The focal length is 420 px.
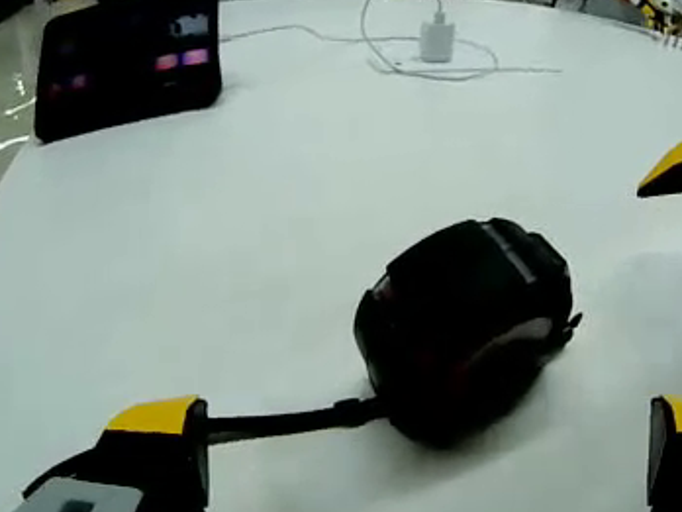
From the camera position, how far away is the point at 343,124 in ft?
1.231

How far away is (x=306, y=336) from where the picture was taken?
0.698 feet

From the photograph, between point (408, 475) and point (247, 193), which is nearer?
point (408, 475)

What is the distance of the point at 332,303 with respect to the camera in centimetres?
22.8

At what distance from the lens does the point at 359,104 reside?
1.339 ft

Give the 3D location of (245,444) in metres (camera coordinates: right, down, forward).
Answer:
(-0.046, 0.084, 0.170)

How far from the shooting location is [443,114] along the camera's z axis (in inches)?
15.48

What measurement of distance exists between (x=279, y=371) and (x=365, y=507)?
0.076 m

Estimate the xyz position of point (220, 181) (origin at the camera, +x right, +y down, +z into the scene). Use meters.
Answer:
(-0.096, -0.055, 0.312)

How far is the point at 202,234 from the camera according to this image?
0.270 metres

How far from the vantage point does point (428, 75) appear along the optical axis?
18.64 inches

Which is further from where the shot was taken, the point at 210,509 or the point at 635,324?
the point at 635,324

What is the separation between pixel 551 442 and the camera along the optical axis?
0.526 feet

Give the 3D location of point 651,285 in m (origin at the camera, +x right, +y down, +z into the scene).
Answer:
(0.204, 0.025, 0.221)

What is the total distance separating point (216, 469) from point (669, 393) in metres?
0.231

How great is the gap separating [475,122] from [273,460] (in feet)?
1.146

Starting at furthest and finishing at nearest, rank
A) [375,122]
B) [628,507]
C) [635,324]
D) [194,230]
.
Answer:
[375,122], [194,230], [635,324], [628,507]

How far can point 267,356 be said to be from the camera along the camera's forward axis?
20.5cm

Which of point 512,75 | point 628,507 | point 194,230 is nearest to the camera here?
point 628,507

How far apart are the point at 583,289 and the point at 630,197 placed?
0.458 feet

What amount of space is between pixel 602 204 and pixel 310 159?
24.3 cm

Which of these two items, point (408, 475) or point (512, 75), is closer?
point (408, 475)

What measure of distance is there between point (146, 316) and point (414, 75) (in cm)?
41.1
